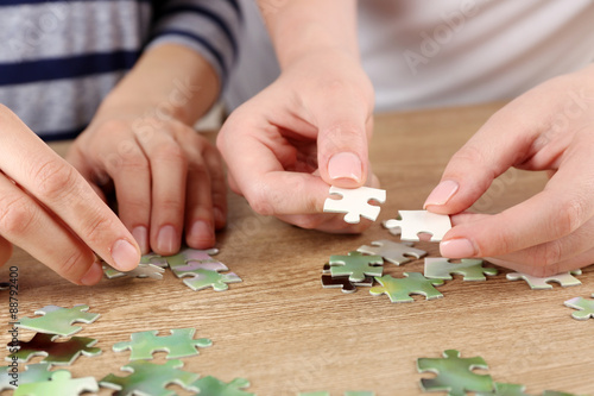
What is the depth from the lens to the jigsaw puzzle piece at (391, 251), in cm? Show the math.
Edge pixels: (356, 249), (426, 253)
Actual span across the line of sight ≈ 2.7 cm
Span in pixels = √((426 − 356)² + (253 − 249)²) = 70 px
Focal length ≈ 1220 px
Depth = focal length × actual span / span in pixels = 1220 × 2.7 / 70 = 47.1 cm
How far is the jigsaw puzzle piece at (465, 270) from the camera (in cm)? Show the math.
Edge pixels: (423, 268), (497, 271)
Actual span across the line of sight ≈ 2.7 cm
Span in pixels = √((497 − 423)² + (271 − 268)²) = 74 px
Depth = focal length × actual span / span in pixels = 1220 × 2.7 / 74 = 44.5 cm
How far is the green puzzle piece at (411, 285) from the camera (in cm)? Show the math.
Edge pixels: (369, 290), (443, 282)
Actual span across the line of sight ≈ 2.7 cm
Span in pixels = √((443 − 369)² + (290 − 282)²) = 74 px
Depth = focal length × actual span / span in pixels = 1220 × 2.7 / 74 = 44.5 cm
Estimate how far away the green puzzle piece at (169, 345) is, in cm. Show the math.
Edge pixels: (112, 347), (211, 341)
Actual span across the line of sight ≈ 3.4 cm
Span in pixels = √((211 − 112)² + (347 − 341)²) = 99 px
Depth = focal length × actual span / span in pixels = 1220 × 3.4 / 99 = 41.9 cm
